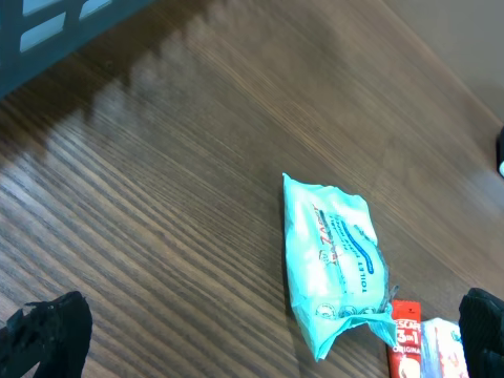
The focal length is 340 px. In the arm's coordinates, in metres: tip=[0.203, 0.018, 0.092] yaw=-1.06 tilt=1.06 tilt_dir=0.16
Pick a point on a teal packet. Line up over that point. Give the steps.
Teal packet: at (337, 268)
Where the gripper would land: (171, 339)
Offset right in the picture ≈ 0.085 m
Offset up in the picture ≈ 0.043 m
Picture right, in the arm's axes = (cos(yaw), sin(yaw)) = (cos(-1.06), sin(-1.06)) = (0.489, -0.872)
Picture up, in the arm's axes = (-sin(yaw), cos(yaw)) = (0.872, 0.489)
Move = offset right × picture right + offset up × picture up = 0.085 × (0.489, -0.872) + 0.043 × (0.872, 0.489) = (0.079, -0.053) m
Target = tip + move = (0.203, 0.018) + (0.079, -0.053) = (0.282, -0.035) m
Distance to move = √(0.079² + (-0.053)²) = 0.095 m
Lined up already (within 0.02 m)? 0.095 ≥ 0.02, so no
